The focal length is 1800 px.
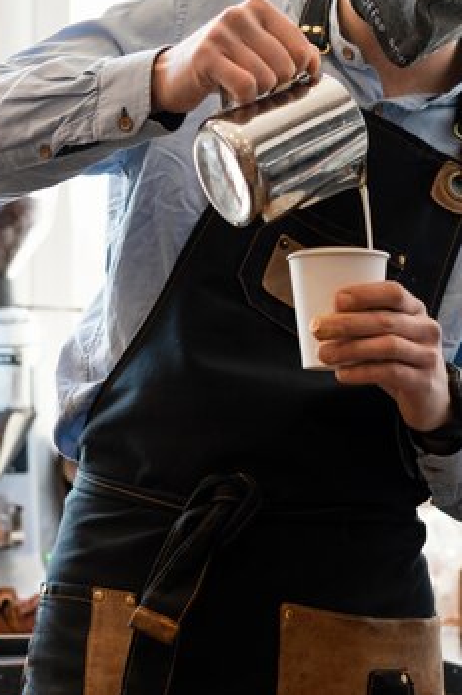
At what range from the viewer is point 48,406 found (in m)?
2.75

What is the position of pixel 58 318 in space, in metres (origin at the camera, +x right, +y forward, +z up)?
(-0.28, 2.94, 0.05)

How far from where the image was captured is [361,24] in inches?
58.6

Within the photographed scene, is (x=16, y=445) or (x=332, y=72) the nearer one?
(x=332, y=72)

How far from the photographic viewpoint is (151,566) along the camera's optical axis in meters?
1.37

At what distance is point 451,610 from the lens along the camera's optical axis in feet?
8.85

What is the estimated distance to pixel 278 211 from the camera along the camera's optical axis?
4.18 feet

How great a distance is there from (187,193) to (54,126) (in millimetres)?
148

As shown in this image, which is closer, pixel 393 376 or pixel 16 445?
pixel 393 376

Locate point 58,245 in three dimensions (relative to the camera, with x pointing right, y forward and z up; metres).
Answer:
(-0.28, 2.96, 0.17)

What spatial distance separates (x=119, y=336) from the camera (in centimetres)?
143

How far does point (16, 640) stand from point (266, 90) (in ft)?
3.72

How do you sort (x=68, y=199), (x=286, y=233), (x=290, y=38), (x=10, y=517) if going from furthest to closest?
1. (x=68, y=199)
2. (x=10, y=517)
3. (x=286, y=233)
4. (x=290, y=38)

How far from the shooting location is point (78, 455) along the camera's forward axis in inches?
59.4

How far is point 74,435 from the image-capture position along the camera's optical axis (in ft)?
4.93

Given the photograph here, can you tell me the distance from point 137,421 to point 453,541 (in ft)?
4.77

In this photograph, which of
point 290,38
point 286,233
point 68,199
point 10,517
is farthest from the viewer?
point 68,199

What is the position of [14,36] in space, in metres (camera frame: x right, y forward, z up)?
(-0.35, 2.93, 0.51)

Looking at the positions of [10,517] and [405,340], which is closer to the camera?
[405,340]

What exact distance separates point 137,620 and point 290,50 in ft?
1.45

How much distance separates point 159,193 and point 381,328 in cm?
27

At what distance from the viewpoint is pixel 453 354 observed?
5.05 feet

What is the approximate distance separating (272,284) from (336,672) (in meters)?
0.31
